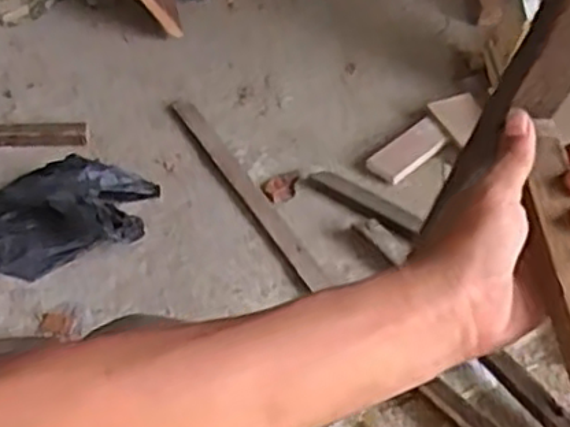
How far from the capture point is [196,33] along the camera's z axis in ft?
4.416

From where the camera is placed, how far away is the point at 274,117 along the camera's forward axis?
1243mm

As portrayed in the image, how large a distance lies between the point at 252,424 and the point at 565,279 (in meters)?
0.177

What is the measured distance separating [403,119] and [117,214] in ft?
1.522

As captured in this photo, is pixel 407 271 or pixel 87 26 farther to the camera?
pixel 87 26

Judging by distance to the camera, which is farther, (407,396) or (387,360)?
(407,396)

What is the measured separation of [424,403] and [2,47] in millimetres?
876

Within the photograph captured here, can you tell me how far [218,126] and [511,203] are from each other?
2.750ft

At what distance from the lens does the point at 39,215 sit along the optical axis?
1.019 metres

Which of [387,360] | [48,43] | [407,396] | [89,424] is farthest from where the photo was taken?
[48,43]

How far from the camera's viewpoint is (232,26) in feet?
4.488

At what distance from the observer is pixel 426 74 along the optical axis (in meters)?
1.330

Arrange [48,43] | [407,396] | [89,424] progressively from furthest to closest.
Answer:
[48,43], [407,396], [89,424]

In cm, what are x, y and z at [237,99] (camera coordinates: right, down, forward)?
(-7.4, -18.0, 127.3)

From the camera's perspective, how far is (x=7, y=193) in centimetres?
105.2

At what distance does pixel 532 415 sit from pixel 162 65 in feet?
2.457

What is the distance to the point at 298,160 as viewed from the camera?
45.94 inches

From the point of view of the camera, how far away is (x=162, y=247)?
106.5 cm

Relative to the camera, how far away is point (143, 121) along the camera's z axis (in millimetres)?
1226

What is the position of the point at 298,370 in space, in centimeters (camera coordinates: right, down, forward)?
(0.6, 7.3, 39.5)

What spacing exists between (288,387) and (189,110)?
0.887 m

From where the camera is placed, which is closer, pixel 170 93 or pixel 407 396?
pixel 407 396

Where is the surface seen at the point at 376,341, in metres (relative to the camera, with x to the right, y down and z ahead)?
(0.044, 0.062, 0.409)
